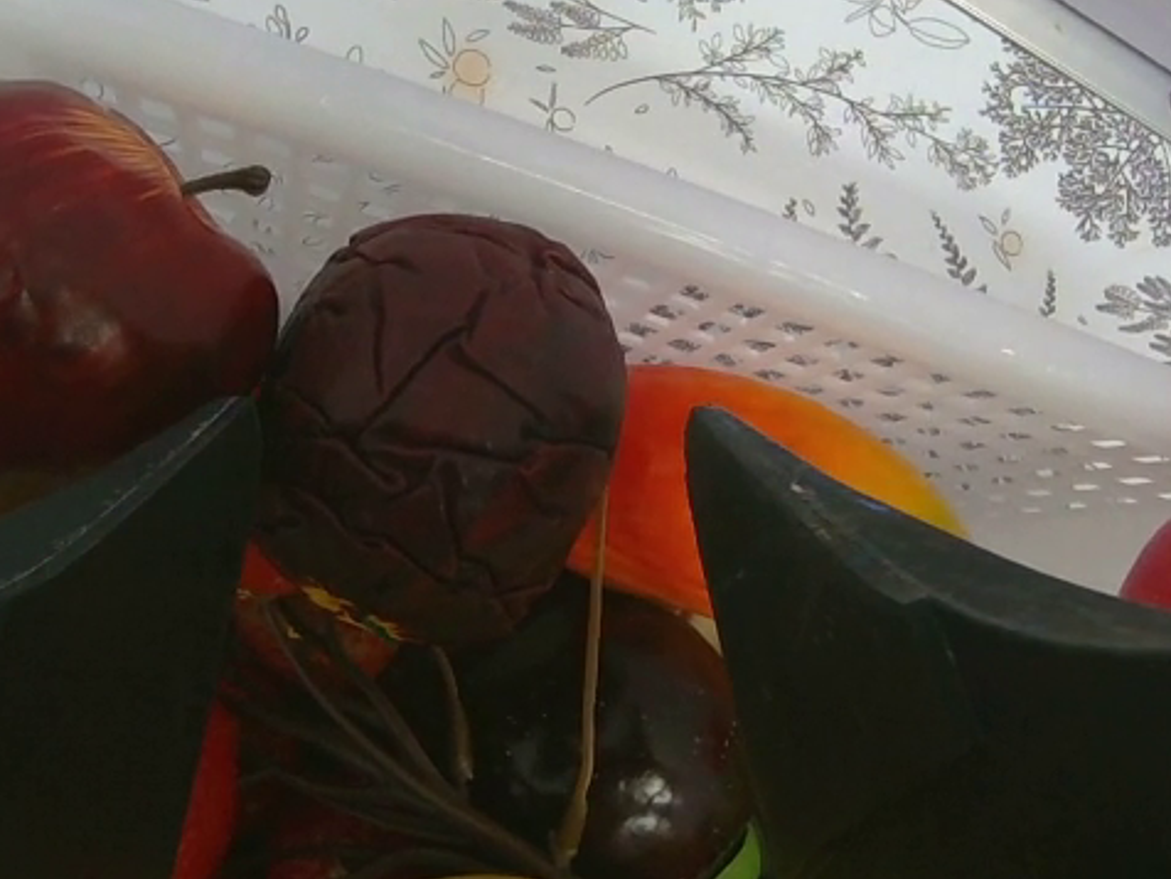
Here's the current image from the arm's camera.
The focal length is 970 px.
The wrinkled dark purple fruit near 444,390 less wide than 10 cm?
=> yes
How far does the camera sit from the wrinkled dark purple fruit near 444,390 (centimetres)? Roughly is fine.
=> approx. 14 cm
